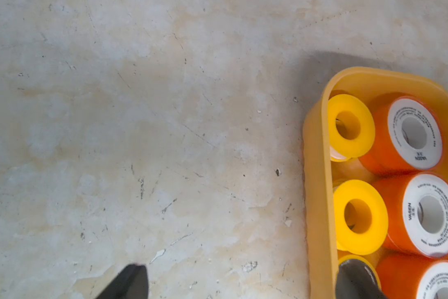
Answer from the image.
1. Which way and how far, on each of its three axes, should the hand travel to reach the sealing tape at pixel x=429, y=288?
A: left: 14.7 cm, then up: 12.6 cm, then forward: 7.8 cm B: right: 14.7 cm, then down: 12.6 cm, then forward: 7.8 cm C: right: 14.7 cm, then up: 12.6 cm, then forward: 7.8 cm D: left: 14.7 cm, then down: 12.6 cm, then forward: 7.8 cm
B: right: 14.7 cm, then down: 12.6 cm, then forward: 7.8 cm
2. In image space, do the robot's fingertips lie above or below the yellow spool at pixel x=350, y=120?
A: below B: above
A: below
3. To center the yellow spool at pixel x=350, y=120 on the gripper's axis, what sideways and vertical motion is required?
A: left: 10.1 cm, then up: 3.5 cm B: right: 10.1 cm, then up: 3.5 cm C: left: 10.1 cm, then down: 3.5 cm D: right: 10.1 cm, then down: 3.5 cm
D: right: 10.1 cm, then down: 3.5 cm
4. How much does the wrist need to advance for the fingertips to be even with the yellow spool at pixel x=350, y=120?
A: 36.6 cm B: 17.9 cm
B: 17.9 cm
